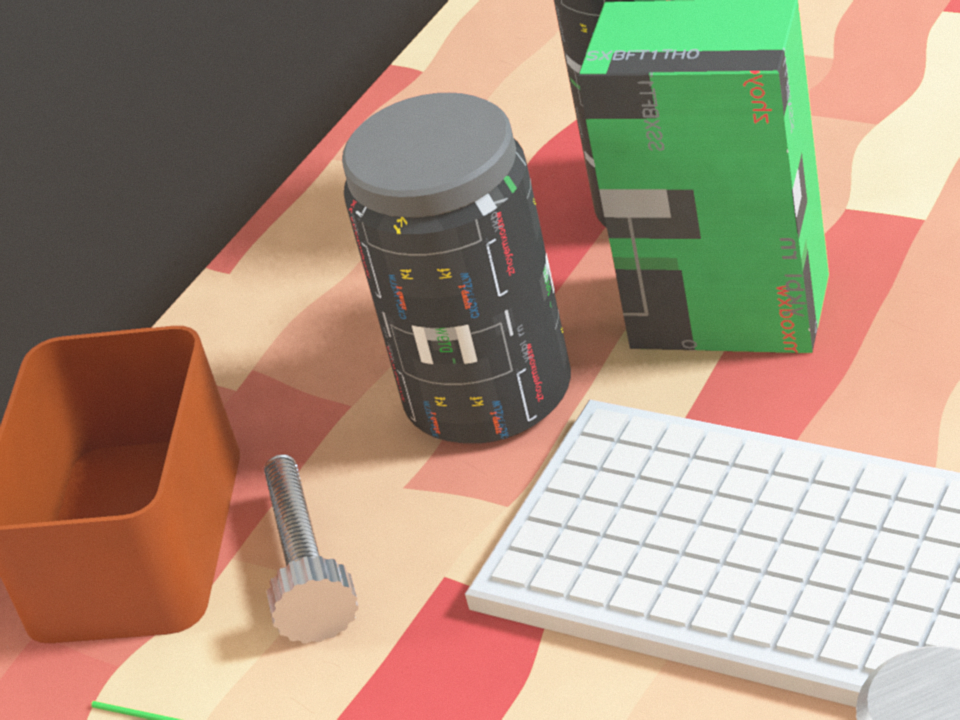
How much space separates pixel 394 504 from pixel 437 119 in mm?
182

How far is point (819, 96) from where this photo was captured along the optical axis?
1.234 metres

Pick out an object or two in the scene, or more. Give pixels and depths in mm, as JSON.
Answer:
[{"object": "bolt", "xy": [307, 578], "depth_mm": 971}, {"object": "box", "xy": [708, 173], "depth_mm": 1019}]

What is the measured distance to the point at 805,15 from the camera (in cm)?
129.7

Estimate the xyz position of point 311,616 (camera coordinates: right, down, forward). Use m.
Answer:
(-0.074, 0.112, 0.983)

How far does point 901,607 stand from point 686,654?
0.091 meters

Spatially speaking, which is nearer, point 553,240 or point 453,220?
point 453,220

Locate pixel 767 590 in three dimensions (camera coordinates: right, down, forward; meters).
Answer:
(0.121, 0.097, 0.945)

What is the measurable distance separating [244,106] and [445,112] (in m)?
0.781

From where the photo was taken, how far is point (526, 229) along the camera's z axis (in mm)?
1011

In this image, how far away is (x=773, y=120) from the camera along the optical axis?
3.248 ft

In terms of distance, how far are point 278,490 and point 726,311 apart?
0.751 ft

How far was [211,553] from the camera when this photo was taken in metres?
1.037

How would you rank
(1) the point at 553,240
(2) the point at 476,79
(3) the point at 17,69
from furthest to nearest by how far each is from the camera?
(3) the point at 17,69
(2) the point at 476,79
(1) the point at 553,240

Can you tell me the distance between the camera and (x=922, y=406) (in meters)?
1.036

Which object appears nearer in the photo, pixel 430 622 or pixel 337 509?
pixel 430 622

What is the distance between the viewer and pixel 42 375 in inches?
42.45

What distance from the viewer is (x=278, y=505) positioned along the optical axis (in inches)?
40.52
